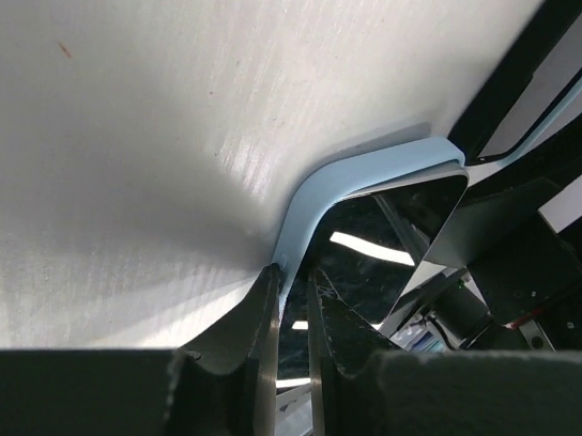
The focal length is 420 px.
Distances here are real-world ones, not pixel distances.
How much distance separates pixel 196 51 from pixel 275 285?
71 millimetres

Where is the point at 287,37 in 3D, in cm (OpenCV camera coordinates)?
(-0.1, -3.5, 8.2)

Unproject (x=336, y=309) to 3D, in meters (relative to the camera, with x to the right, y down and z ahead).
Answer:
(0.011, 0.022, 0.101)

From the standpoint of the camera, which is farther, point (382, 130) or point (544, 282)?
point (544, 282)

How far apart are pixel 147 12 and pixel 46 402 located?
0.05m

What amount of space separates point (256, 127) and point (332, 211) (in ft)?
0.13

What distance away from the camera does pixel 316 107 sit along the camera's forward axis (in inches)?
4.11

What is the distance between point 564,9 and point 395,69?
8.2cm

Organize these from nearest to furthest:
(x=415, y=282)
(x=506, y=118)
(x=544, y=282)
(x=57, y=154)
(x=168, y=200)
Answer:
(x=57, y=154) < (x=168, y=200) < (x=506, y=118) < (x=544, y=282) < (x=415, y=282)

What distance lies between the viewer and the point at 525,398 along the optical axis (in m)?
0.03

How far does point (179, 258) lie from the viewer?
4.44 inches

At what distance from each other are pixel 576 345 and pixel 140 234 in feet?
0.68

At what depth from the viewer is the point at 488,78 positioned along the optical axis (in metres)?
0.17

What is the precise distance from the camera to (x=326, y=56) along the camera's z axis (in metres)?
0.09

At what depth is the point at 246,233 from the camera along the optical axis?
0.13 metres

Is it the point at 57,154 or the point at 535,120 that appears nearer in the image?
the point at 57,154

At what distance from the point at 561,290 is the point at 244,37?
0.648 ft

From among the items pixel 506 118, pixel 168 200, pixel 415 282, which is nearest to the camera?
pixel 168 200

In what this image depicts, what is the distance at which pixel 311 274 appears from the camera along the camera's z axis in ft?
0.43

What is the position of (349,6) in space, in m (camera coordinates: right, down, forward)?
(0.012, -0.044, 0.087)

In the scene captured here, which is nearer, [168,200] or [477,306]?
[168,200]

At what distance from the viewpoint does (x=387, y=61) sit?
110 millimetres

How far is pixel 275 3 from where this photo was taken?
7.5 cm
